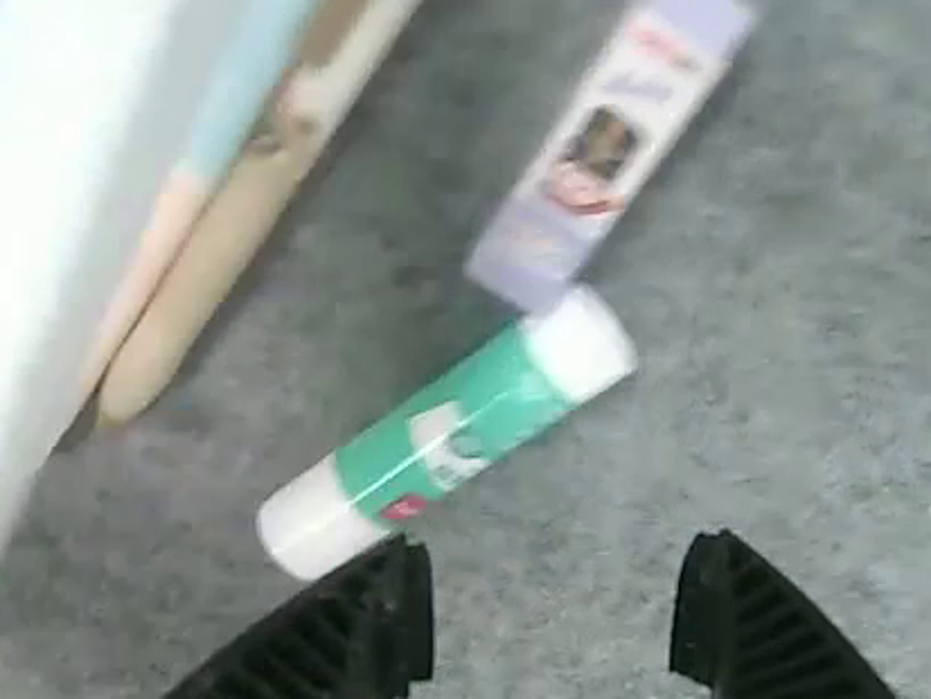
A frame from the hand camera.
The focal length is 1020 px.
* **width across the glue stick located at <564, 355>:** 1.9 centimetres
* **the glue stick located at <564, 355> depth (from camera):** 17.8 centimetres
